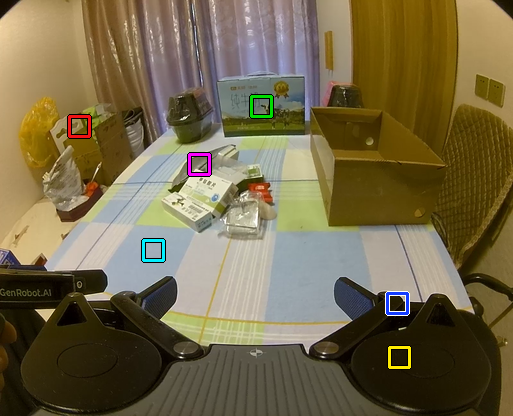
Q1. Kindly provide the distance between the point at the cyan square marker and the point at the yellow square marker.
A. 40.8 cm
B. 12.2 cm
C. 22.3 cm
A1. A

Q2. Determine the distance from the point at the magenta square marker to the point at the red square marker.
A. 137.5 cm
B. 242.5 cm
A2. A

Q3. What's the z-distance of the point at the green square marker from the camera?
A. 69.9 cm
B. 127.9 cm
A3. A

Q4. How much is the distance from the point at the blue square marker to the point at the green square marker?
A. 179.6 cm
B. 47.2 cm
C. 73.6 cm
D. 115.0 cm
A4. C

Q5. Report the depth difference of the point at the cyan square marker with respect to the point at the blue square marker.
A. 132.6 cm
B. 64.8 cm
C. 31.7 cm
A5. C

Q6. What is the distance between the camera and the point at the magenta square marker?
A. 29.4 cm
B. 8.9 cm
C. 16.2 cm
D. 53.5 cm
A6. D

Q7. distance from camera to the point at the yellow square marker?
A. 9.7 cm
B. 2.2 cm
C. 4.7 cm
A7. C

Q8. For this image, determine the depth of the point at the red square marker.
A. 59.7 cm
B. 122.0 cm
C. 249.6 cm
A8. B

